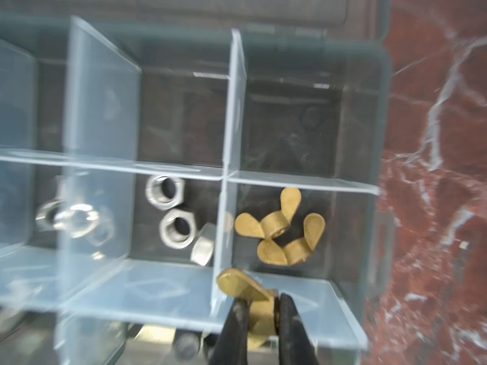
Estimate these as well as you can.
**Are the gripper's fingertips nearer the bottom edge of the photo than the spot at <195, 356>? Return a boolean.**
False

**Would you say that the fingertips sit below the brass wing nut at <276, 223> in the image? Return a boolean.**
True

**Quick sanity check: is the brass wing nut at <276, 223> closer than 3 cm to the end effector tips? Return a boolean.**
False

